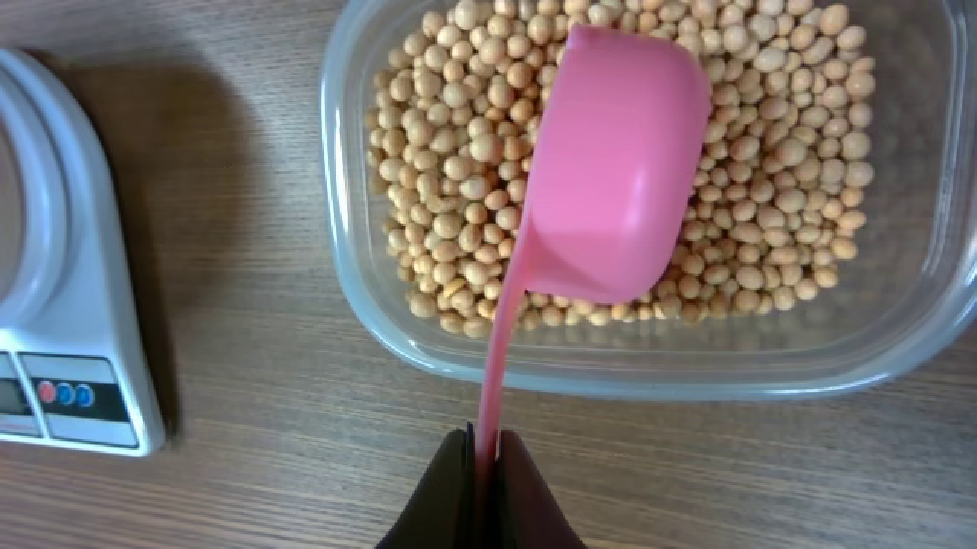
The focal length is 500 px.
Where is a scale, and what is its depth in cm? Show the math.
Pixel: (80, 404)
Edge pixels: (82, 112), (82, 449)
Apparent span = 449 - 112 = 337 px
Actual span: about 18.3 cm
Distance from the camera = focal length * actual span / apparent span = 500 * 18.3 / 337 = 27.2 cm
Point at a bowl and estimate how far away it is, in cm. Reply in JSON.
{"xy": [852, 337], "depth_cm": 11.8}
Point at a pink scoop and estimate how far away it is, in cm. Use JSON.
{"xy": [615, 159], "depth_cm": 10.5}
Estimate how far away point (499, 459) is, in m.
0.08
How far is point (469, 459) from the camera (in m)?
0.08
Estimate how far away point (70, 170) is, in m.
0.23
